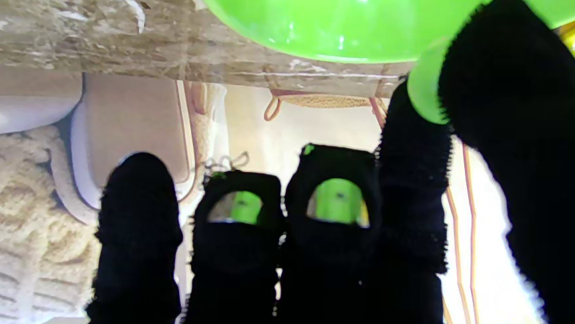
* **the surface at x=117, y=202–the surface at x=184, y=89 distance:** 32.3 cm
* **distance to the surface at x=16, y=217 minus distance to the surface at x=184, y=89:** -12.2 cm
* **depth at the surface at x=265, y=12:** 15.6 cm
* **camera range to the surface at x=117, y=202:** 9.3 cm
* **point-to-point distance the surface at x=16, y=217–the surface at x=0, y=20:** 14.2 cm
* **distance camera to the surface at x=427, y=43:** 18.1 cm
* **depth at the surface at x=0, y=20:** 24.3 cm
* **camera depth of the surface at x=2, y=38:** 26.8 cm
